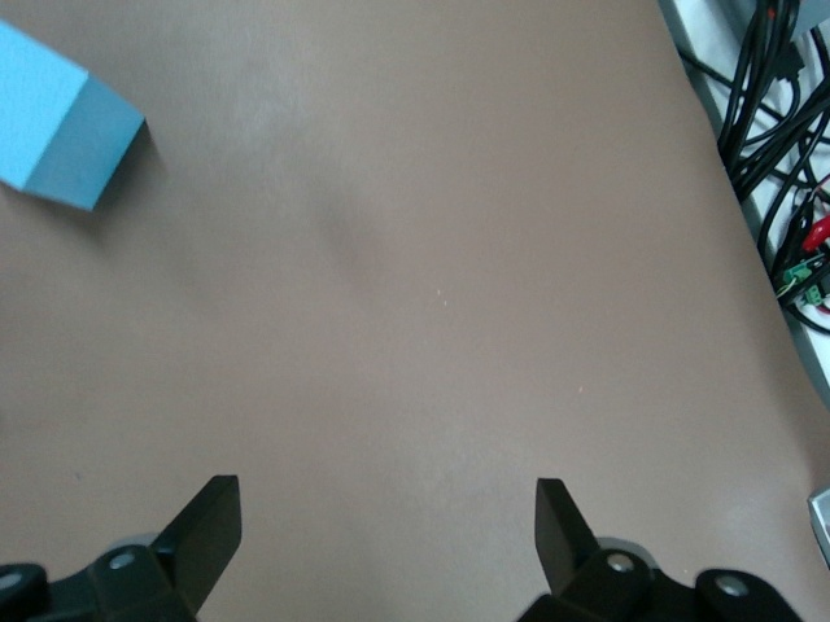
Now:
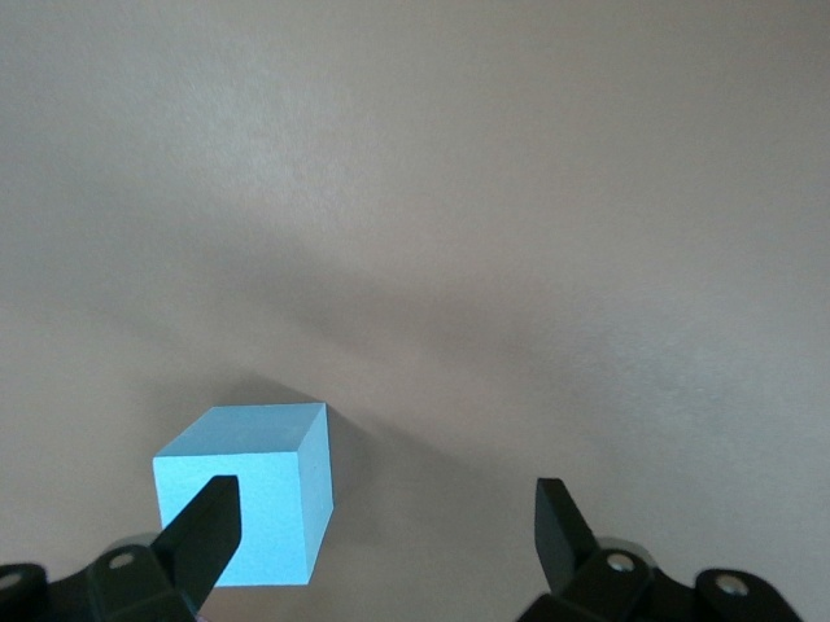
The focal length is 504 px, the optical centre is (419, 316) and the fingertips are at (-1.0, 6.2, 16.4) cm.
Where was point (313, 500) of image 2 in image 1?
[75, 156]
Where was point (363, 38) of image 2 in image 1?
out of view
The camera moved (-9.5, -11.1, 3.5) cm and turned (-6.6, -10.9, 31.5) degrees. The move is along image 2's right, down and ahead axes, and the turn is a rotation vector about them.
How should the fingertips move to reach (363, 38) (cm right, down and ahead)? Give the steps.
In image 1: out of view, so can't triangulate
Estimated depth ~ 23.3 cm
Right of the camera = (x - centre x) * depth / focal length = (363 - 419) * 23.3 / 504 = -2.6 cm
Down from the camera = (y - centre y) * depth / focal length = (38 - 316) * 23.3 / 504 = -12.9 cm
From the fingertips = (right, down, depth) - fingertips = (-2.6, -12.9, 23.3) - (-1.0, 6.2, 16.4) = (-1.6, -19.1, 6.9) cm
Would closing now pinch that exact spot? no
